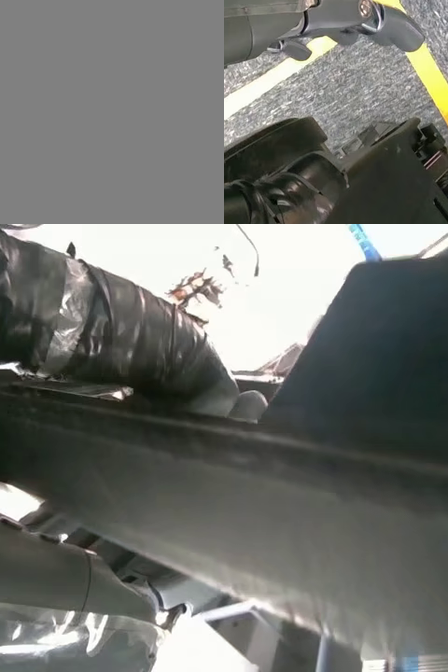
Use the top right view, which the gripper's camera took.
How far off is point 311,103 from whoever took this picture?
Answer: Close to 46.4cm.
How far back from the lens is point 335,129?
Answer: Somewhere near 46.2cm.
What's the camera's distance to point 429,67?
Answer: Looks like 42.9cm.
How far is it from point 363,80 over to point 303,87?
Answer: About 9.2cm apart.
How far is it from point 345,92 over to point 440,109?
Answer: Somewhere around 14.2cm.
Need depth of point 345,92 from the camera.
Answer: Estimated at 45.3cm.
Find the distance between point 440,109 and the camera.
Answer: Looks like 43.3cm.
